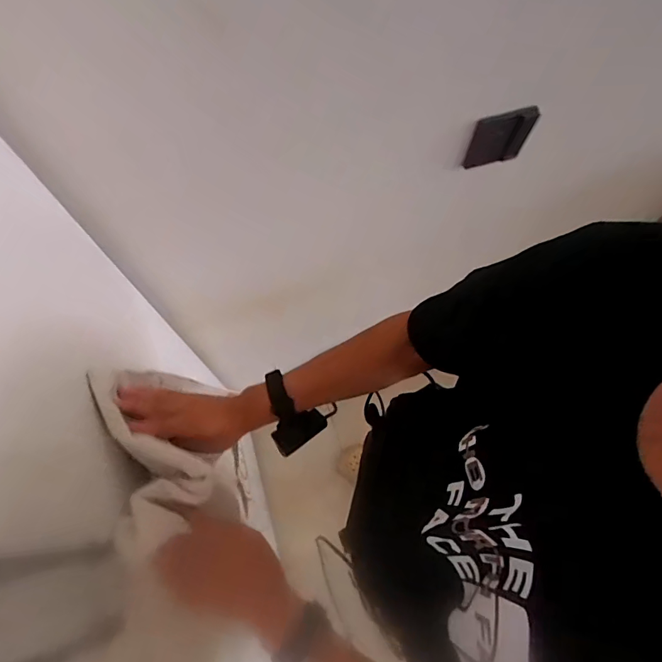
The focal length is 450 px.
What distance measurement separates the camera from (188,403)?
0.55 metres

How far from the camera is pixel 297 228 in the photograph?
2.327ft

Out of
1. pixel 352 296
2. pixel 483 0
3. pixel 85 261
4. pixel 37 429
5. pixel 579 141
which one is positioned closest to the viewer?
pixel 483 0

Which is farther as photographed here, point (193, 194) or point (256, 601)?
point (193, 194)

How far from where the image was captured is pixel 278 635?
0.45m

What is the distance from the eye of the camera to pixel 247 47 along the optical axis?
43.9cm

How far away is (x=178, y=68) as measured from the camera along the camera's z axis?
0.49 meters

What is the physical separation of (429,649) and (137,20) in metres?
0.79

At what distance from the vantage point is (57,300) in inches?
18.58

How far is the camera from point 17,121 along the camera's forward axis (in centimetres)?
54.6

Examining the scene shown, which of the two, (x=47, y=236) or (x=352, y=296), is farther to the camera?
(x=352, y=296)

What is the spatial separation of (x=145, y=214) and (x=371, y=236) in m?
0.35

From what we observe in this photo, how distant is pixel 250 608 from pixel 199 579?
0.197ft

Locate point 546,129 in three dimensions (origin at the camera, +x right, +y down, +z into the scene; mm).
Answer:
(304, -284, 635)

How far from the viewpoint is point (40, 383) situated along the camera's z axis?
0.46m

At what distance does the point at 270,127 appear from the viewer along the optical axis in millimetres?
561

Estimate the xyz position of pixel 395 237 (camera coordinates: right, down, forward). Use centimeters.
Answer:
(10.0, -14.6, 69.9)

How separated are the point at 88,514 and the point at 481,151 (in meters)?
0.67

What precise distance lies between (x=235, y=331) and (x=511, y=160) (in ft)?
1.91

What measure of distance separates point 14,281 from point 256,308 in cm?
46.1

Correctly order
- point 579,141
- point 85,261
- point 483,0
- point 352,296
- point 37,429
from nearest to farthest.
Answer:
point 483,0 → point 37,429 → point 85,261 → point 579,141 → point 352,296

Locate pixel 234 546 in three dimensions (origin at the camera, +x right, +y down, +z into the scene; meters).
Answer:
(-0.100, 0.224, 0.469)

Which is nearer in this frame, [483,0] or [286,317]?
[483,0]
